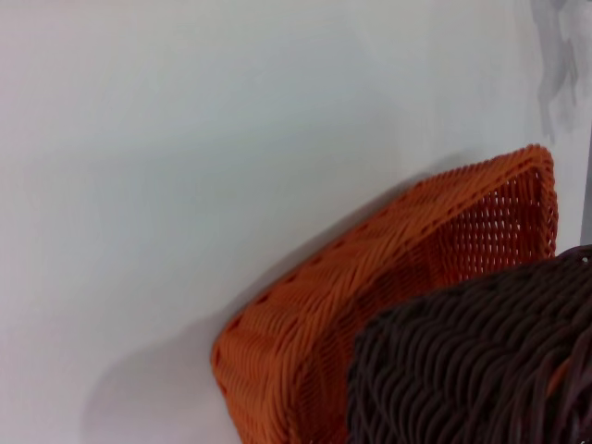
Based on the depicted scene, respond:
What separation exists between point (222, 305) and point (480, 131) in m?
0.30

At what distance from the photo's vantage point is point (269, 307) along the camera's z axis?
1.012ft

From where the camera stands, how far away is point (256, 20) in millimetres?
310

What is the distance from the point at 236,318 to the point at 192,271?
0.04 meters

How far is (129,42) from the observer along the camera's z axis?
10.33 inches

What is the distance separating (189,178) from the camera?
298 mm

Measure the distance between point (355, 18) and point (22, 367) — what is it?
0.910 feet

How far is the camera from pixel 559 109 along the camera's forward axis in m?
0.62

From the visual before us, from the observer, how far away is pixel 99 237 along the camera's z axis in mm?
269

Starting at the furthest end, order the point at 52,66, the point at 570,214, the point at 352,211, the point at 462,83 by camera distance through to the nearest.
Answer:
the point at 570,214 → the point at 462,83 → the point at 352,211 → the point at 52,66

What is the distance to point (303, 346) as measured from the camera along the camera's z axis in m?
0.25

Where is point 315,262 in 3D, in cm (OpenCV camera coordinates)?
(0.9, 2.5, 36.0)

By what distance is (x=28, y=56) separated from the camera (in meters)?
0.23

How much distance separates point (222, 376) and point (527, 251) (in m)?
0.26

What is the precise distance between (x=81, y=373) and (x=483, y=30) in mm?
404

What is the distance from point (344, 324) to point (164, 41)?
0.732ft

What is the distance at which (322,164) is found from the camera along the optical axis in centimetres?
36.8

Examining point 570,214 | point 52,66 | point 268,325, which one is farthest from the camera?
point 570,214

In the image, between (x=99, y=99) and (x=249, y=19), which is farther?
(x=249, y=19)

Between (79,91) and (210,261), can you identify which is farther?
(210,261)

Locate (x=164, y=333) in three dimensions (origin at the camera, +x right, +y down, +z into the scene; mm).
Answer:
(-75, 60, 305)

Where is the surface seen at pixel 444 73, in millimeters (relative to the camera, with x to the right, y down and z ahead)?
(113, -119, 448)

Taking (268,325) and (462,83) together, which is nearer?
(268,325)
